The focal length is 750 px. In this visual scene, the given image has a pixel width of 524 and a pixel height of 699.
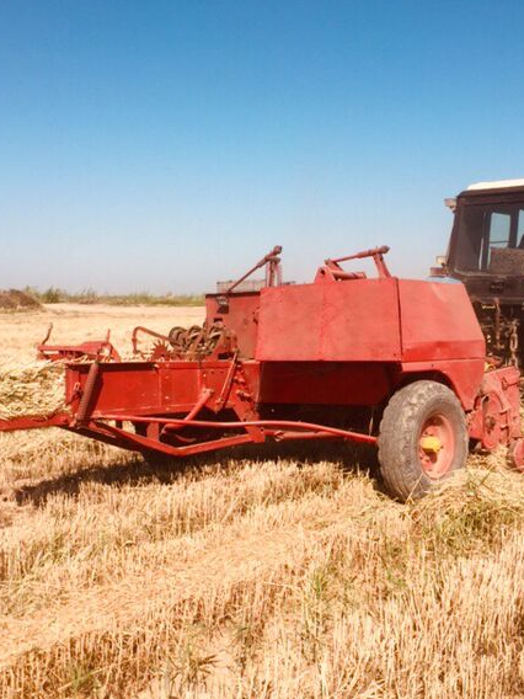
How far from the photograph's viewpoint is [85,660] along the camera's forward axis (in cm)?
271

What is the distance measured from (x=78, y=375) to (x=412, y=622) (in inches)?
91.0

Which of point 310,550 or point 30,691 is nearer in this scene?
point 30,691

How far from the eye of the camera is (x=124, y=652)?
9.01 ft

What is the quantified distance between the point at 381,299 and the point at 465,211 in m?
3.96

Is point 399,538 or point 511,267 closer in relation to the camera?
point 399,538

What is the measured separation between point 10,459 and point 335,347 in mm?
2905

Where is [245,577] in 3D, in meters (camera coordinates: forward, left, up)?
(3.39, 0.08, -1.05)

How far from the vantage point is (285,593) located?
330 centimetres

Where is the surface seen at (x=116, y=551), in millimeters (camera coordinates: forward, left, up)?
(3819, 746, -1037)

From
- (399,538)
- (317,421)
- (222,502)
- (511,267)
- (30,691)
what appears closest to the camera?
(30,691)

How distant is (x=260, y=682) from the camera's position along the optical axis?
2.48 m

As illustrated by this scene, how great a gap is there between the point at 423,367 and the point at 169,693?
287 centimetres

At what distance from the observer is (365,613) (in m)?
3.01

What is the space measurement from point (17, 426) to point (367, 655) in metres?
2.40

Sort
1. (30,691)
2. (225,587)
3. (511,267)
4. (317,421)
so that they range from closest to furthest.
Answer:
1. (30,691)
2. (225,587)
3. (317,421)
4. (511,267)

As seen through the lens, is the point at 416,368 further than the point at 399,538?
Yes

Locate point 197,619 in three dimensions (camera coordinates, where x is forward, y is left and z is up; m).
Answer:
(3.09, 0.27, -1.13)

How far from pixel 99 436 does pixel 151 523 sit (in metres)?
0.61

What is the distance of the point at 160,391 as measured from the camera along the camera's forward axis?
184 inches

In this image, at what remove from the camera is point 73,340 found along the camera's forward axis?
1401 cm

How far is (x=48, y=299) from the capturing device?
3070cm

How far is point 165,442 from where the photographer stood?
17.5ft
